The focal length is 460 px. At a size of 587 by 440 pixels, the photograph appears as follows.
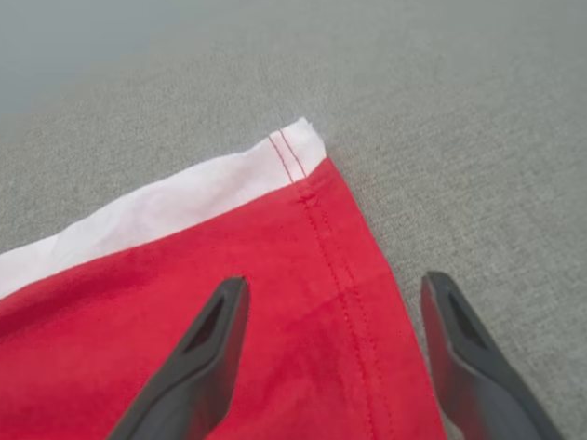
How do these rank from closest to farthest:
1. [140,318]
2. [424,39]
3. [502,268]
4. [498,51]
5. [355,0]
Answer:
[502,268] < [140,318] < [498,51] < [424,39] < [355,0]

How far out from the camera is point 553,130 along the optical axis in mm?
162

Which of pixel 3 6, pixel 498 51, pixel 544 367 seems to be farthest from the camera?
pixel 3 6

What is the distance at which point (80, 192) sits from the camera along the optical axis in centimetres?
23.8

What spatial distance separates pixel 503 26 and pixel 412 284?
0.496ft

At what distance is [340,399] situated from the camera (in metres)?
0.12

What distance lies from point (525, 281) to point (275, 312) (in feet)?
0.24

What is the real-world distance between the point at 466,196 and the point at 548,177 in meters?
0.03

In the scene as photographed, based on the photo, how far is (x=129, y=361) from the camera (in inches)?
5.66

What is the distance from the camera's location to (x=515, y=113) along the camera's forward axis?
0.572 ft

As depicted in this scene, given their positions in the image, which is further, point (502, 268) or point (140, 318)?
point (140, 318)

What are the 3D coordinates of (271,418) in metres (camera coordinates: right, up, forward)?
(-0.006, -0.052, 0.118)

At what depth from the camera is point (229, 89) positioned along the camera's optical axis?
0.856 feet

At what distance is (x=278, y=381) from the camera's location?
125 mm

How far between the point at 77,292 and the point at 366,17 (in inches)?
8.34

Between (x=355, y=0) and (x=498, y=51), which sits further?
(x=355, y=0)

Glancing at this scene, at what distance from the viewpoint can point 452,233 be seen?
0.15 metres

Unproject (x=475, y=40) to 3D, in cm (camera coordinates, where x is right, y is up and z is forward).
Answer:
(8.6, 8.5, 21.6)

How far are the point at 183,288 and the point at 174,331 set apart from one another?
0.054ft

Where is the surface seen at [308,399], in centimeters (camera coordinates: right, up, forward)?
(0.4, -4.7, 11.9)

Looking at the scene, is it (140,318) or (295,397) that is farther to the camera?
(140,318)

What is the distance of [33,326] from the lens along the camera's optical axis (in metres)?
0.17

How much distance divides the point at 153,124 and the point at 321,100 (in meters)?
0.10
